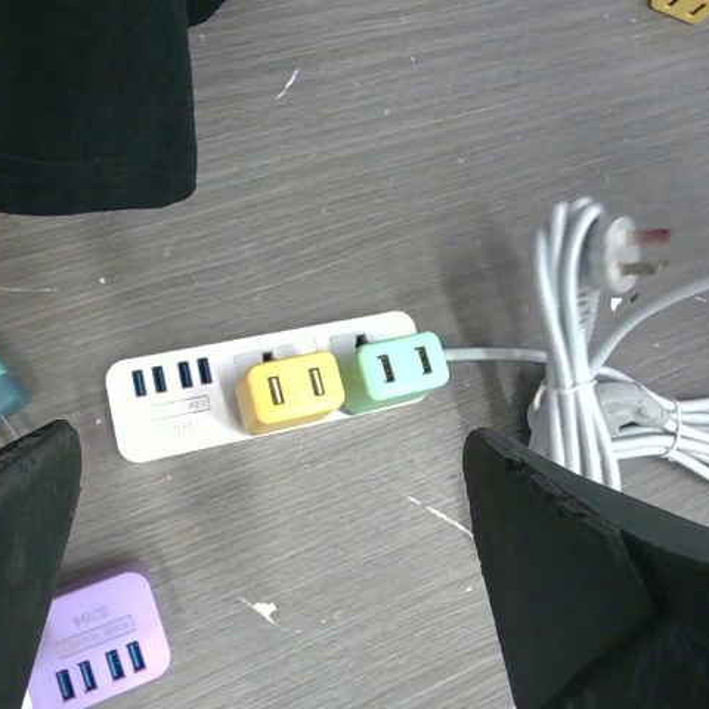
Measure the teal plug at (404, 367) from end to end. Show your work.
True size ≈ 4.5 cm
Opposite edges: (344, 383), (443, 358)
Size in the image = √((443 - 344)² + (383 - 358)²) = 102 px
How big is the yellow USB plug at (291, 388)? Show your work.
True size ≈ 4.4 cm
Opposite edges: (238, 402), (340, 377)
Size in the image = √((340 - 238)² + (402 - 377)²) = 105 px
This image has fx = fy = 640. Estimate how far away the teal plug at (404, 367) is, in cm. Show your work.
Distance from the camera = focal length · true size / size in the image = 640 · 4.5 / 102 = 28.2 cm
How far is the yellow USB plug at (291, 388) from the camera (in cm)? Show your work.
Distance from the camera = focal length · true size / size in the image = 640 · 4.4 / 105 = 26.8 cm
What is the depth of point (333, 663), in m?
0.328
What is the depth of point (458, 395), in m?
0.364
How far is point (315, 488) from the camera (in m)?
0.340
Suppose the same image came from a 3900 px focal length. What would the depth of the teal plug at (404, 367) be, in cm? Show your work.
Distance from the camera = focal length · true size / size in the image = 3900 · 4.5 / 102 = 172.1 cm
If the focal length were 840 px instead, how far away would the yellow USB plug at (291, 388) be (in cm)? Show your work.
Distance from the camera = focal length · true size / size in the image = 840 · 4.4 / 105 = 35.2 cm
